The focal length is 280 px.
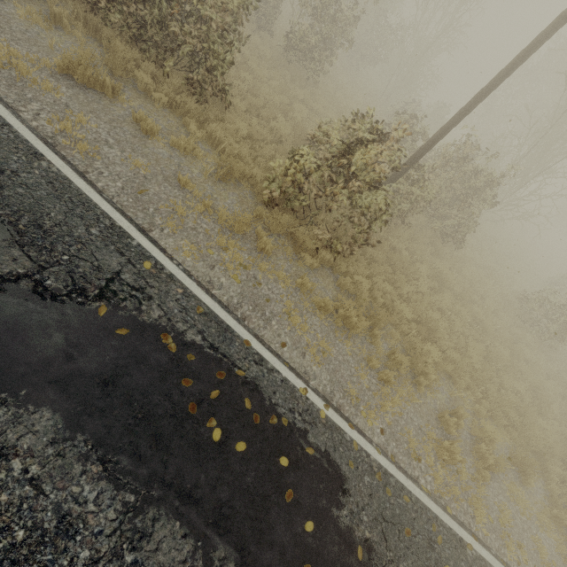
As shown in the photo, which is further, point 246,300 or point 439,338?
point 439,338

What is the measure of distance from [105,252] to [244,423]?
10.9 ft

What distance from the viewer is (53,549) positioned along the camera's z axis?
2.58m

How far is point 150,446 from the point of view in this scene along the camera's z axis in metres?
3.36

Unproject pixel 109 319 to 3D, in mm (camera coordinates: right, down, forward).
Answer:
(-2360, 486, 3844)

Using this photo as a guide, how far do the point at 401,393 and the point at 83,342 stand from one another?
6.22 meters

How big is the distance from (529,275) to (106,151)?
24.0 meters

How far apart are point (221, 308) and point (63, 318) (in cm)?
220

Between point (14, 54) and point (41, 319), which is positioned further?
point (14, 54)

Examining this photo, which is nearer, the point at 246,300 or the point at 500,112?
the point at 246,300

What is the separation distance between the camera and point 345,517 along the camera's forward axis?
13.8ft

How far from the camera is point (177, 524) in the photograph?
123 inches

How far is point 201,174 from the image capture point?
265 inches

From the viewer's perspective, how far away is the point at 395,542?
445 cm

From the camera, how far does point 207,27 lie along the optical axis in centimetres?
702

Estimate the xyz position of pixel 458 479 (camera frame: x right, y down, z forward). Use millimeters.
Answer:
(3828, 4294, 6203)

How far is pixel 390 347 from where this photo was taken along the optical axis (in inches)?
287

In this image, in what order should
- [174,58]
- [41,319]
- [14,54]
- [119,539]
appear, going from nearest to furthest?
1. [119,539]
2. [41,319]
3. [14,54]
4. [174,58]

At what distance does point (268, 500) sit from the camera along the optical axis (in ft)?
12.4

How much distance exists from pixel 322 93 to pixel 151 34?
32.0ft

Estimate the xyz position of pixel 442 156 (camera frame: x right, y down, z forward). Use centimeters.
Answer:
(647, -517, 1153)

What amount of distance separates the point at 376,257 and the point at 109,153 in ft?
24.7

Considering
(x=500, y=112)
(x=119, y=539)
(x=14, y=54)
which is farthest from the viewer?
(x=500, y=112)
